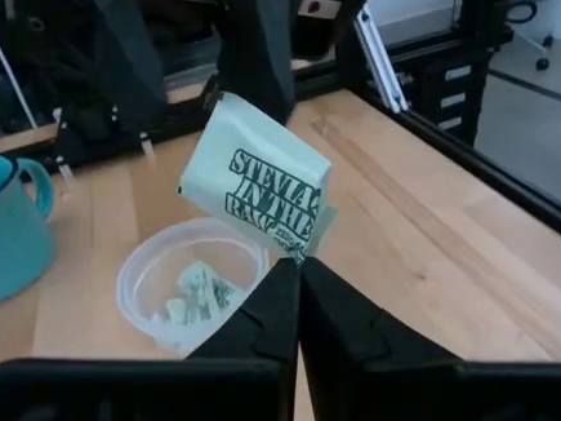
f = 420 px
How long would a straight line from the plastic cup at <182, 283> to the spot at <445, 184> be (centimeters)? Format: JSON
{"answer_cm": 26.8}
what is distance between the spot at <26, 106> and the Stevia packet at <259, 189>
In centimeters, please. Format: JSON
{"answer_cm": 83.2}
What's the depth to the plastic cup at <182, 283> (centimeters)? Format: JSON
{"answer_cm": 32.4}
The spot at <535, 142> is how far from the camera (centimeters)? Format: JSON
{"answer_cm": 187.7}
